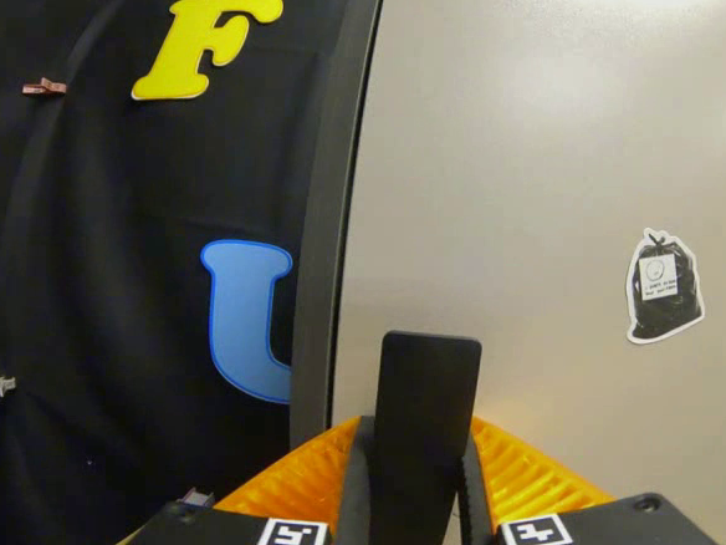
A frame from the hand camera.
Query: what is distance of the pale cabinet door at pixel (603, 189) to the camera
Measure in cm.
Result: 16.1
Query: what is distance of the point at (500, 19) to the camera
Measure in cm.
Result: 16.4
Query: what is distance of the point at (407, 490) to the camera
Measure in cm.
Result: 11.6
